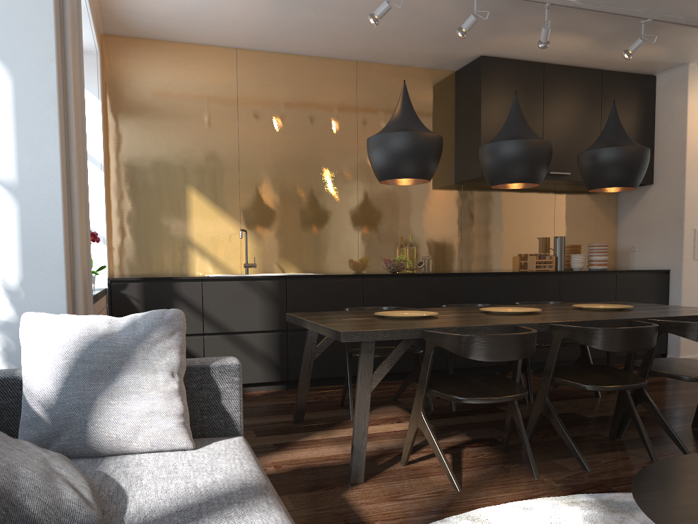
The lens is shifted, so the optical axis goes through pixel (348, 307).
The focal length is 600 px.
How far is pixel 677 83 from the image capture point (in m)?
5.67

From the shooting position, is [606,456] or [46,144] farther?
[606,456]

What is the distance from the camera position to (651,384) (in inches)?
187

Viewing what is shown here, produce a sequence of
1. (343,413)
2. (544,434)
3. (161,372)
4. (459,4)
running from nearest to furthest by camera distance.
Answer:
1. (161,372)
2. (544,434)
3. (343,413)
4. (459,4)

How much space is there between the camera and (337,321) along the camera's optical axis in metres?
3.06

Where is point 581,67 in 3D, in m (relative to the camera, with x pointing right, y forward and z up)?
(2.17, 5.62, 2.23)

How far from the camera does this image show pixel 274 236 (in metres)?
5.28

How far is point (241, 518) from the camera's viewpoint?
1301mm

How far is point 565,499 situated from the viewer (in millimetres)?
2454

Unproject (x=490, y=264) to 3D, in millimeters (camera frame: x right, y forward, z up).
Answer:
(1405, 5987, 427)

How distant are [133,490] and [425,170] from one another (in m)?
2.25

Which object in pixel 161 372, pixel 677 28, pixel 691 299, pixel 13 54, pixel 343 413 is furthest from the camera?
pixel 691 299

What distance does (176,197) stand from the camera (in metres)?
4.99

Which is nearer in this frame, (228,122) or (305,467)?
(305,467)

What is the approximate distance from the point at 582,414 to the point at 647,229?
10.1ft

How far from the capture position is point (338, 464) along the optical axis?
2.93 metres

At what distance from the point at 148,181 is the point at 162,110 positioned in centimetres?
59

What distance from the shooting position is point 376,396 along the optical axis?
4.41m

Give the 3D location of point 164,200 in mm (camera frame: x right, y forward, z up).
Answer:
(-1518, 4962, 875)

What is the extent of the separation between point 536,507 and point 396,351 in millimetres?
879

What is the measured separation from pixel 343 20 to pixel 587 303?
2.74 m

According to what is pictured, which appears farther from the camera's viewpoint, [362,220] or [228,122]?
[362,220]

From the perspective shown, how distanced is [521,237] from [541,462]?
356cm
